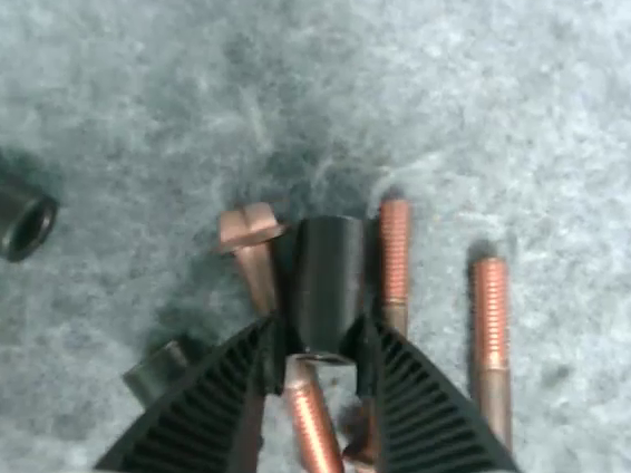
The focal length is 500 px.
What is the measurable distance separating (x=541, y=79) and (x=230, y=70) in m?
0.092

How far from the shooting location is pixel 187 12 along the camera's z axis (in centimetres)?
14.6

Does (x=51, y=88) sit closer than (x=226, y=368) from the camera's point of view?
No

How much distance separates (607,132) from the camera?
0.150 m

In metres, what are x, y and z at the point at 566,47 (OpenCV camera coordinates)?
(0.076, -0.057, 0.148)

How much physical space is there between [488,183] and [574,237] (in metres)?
0.032

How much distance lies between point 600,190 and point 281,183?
3.82 inches

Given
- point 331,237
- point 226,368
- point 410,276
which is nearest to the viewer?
point 226,368

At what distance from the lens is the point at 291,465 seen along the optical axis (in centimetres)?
15.0

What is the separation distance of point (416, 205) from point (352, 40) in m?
0.051

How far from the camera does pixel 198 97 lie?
0.490ft

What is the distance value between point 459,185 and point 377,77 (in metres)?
0.040

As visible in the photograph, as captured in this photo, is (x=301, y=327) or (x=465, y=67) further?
(x=465, y=67)

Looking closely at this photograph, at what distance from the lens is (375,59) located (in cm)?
14.6

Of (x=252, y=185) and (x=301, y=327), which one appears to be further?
(x=252, y=185)

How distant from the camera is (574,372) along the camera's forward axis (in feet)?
0.493

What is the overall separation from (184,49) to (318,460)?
12.2 centimetres

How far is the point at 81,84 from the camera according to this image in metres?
0.150

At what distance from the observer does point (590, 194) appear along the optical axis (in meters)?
0.150

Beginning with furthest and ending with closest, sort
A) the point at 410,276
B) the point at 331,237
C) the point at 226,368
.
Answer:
1. the point at 410,276
2. the point at 331,237
3. the point at 226,368

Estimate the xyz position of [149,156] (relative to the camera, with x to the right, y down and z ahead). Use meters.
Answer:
(-0.049, -0.024, 0.152)

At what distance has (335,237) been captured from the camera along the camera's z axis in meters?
0.128

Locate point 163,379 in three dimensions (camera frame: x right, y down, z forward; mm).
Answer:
(-41, 39, 140)
